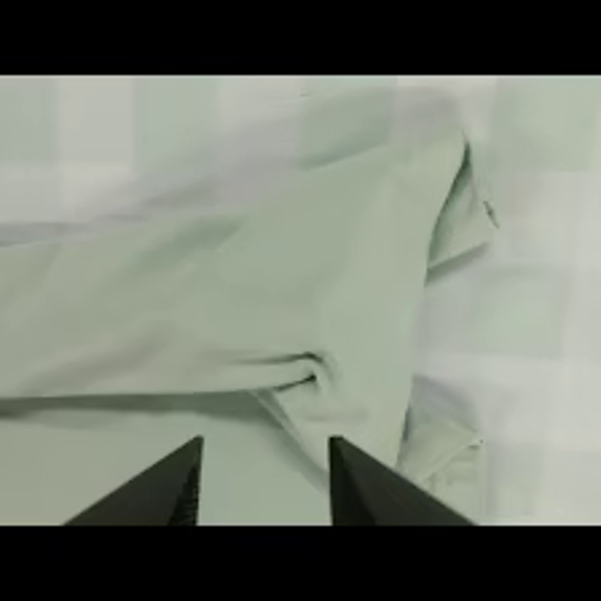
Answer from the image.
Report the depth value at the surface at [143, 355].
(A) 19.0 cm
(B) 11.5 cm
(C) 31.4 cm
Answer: (C) 31.4 cm
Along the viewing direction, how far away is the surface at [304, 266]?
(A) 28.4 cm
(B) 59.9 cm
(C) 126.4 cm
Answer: (A) 28.4 cm
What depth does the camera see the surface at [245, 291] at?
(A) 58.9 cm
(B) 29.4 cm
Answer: (B) 29.4 cm
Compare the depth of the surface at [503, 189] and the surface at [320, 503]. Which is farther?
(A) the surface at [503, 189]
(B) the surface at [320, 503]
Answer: (B) the surface at [320, 503]
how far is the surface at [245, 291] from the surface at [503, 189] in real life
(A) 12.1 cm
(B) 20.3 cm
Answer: (A) 12.1 cm
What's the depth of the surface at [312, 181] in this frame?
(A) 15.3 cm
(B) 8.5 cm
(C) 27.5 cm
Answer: (C) 27.5 cm
